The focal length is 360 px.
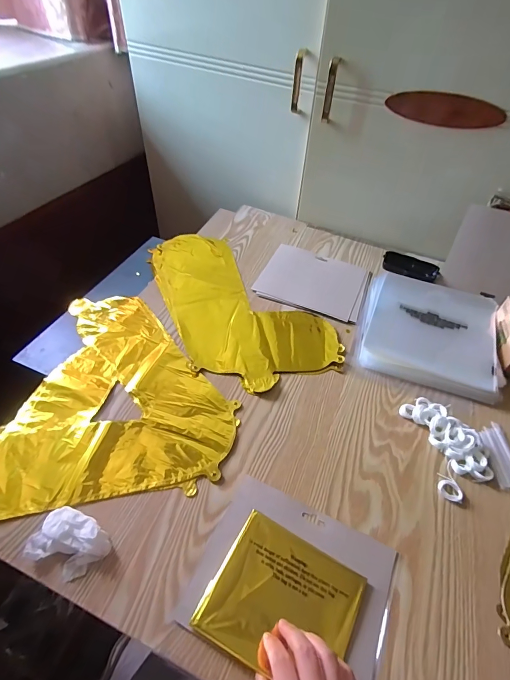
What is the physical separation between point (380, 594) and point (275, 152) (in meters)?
1.171

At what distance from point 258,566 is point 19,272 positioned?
38.76 inches

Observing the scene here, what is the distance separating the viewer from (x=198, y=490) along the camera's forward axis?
17.84 inches

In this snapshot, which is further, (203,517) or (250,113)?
(250,113)

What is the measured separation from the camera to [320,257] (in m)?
0.796

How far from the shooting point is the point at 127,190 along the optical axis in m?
1.210

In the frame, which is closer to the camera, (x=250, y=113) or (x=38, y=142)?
(x=38, y=142)

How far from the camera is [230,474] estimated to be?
1.537 feet

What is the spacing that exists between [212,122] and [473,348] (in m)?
0.950

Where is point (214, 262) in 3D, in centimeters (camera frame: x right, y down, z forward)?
(-8.5, -16.3, 76.3)

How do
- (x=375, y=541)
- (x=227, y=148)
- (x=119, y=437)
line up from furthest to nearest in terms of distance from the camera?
1. (x=227, y=148)
2. (x=119, y=437)
3. (x=375, y=541)

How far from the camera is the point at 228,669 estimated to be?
1.128 feet

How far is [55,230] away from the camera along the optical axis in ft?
3.417

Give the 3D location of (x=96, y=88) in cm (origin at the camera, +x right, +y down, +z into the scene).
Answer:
(-43.2, -68.4, 98.8)

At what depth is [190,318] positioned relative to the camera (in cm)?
65.3

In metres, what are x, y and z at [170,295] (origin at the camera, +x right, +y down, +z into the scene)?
(-0.162, -0.085, 0.694)

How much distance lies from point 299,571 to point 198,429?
0.213 metres

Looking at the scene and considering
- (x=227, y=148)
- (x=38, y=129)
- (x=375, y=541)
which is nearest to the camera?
(x=375, y=541)

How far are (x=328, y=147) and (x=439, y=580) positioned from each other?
752 millimetres

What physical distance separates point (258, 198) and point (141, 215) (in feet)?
1.397

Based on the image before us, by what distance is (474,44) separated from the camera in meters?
0.598

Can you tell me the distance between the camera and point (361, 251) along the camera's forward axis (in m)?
0.826

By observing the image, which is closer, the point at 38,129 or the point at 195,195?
the point at 38,129
